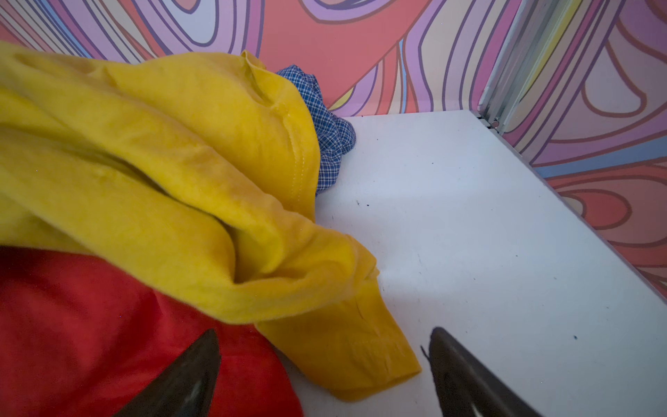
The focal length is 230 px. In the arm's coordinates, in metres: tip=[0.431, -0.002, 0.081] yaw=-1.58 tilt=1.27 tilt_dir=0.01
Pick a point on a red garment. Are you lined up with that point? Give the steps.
Red garment: at (93, 333)
Spot straight below the gripper: (322, 375)
Gap right in the image ≈ -0.094 m
Gap up in the image ≈ 0.003 m
Image right, in the arm's axes = (cos(yaw), sin(yaw)) = (cos(-1.58), sin(-1.58)) = (-0.009, -1.000)
Image up, in the arm's axes = (-sin(yaw), cos(yaw)) = (1.000, -0.009)
Move = gap right * image right + gap up * image up = -0.094 * (-0.009, -1.000) + 0.003 * (1.000, -0.009) = (0.004, 0.094) m
Target = tip + move = (0.431, -0.002) + (0.004, 0.094) = (0.435, 0.092) m
Distance to move = sqrt(0.004^2 + 0.094^2) = 0.094 m
Lined up (within 0.02 m)? 0.094 >= 0.02, so no
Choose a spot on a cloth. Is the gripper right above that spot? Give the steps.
Cloth: at (161, 158)
Spot straight below the gripper: (322, 375)
Gap right in the image ≈ -0.057 m
Gap up in the image ≈ 0.043 m
Image right, in the arm's axes = (cos(yaw), sin(yaw)) = (cos(-1.58), sin(-1.58)) = (-0.009, -1.000)
Image up, in the arm's axes = (-sin(yaw), cos(yaw)) = (1.000, -0.009)
Move = gap right * image right + gap up * image up = -0.057 * (-0.009, -1.000) + 0.043 * (1.000, -0.009) = (0.044, 0.057) m
Target = tip + move = (0.431, -0.002) + (0.044, 0.057) = (0.475, 0.055) m
Distance to move = sqrt(0.044^2 + 0.057^2) = 0.072 m
Lined up (within 0.02 m)? 0.072 >= 0.02, so no
